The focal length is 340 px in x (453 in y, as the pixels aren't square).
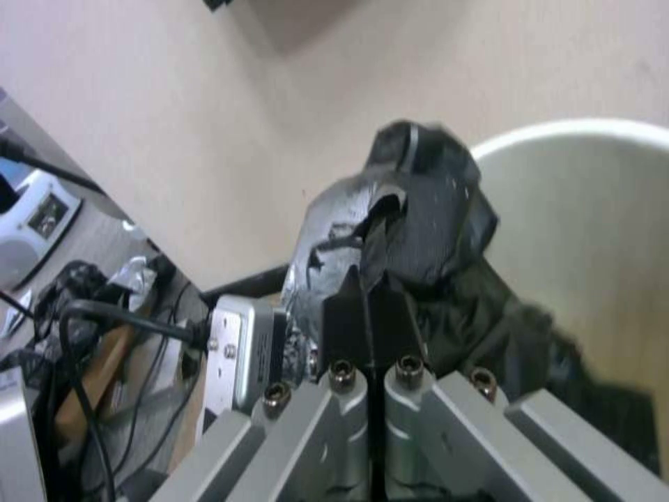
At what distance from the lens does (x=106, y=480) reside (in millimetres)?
675

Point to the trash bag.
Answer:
(418,203)

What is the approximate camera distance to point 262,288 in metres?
0.775

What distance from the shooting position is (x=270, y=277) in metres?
0.756

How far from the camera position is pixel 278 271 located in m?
0.743

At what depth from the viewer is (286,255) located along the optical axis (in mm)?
724

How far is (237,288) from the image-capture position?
79.2 centimetres
